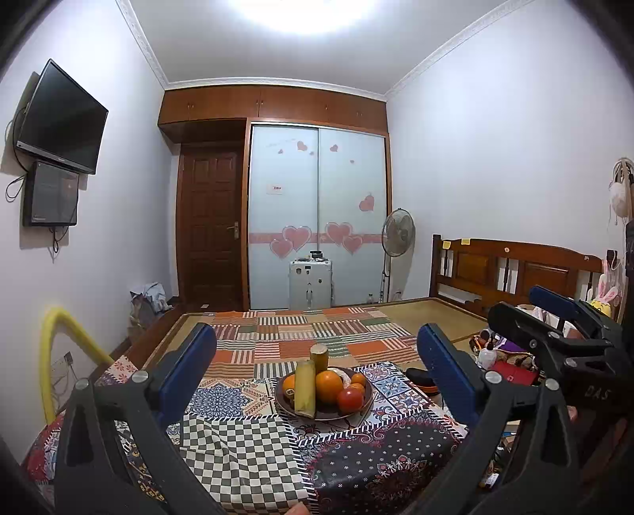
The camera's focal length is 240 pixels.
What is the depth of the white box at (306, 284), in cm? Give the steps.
Real span: about 35.9 cm
Opposite edges: (289, 284), (331, 285)
Span in pixels = sqrt((331 - 289)^2 + (285 - 284)^2) = 42 px
Distance = focal length * real span / span in pixels = 240 * 35.9 / 42 = 205.1 cm
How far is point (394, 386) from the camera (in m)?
0.46
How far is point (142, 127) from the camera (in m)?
1.56
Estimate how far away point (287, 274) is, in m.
2.38
